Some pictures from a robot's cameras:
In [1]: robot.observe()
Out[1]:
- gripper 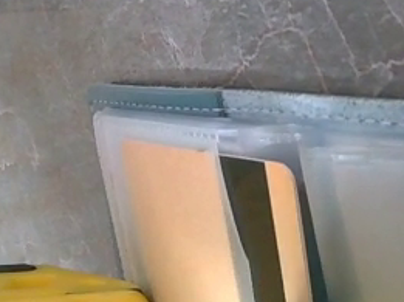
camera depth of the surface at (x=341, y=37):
0.08 metres.
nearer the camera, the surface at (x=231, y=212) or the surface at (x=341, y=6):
The surface at (x=341, y=6).
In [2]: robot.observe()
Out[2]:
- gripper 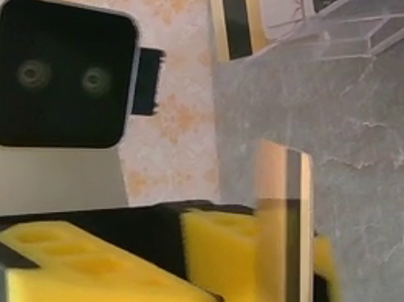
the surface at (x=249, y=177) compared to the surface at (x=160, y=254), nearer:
The surface at (x=160, y=254).
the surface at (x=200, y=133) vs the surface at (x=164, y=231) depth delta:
0.56 metres.
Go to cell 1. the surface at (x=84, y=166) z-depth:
0.18 metres.
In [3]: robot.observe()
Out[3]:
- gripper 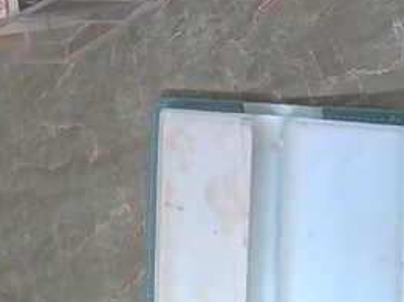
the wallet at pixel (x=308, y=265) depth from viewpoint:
0.21 metres.
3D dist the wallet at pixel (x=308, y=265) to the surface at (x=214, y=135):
0.07 metres.
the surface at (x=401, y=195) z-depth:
0.18 metres.
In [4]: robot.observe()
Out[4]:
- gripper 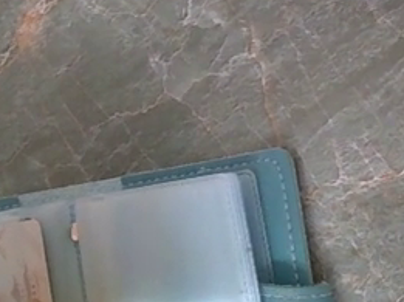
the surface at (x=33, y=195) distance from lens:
0.22 metres.
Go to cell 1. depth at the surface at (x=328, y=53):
0.09 metres.
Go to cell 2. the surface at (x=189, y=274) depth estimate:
0.17 metres.
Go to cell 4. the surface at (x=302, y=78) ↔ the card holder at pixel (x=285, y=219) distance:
0.04 metres.
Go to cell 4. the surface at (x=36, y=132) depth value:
0.22 metres.
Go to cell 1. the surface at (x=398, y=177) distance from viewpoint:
0.08 metres.
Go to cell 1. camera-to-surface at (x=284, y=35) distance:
0.09 metres.
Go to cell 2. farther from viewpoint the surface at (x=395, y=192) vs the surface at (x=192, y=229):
The surface at (x=395, y=192).
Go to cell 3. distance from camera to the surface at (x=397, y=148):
0.18 metres.
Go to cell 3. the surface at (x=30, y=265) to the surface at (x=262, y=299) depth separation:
0.17 metres.
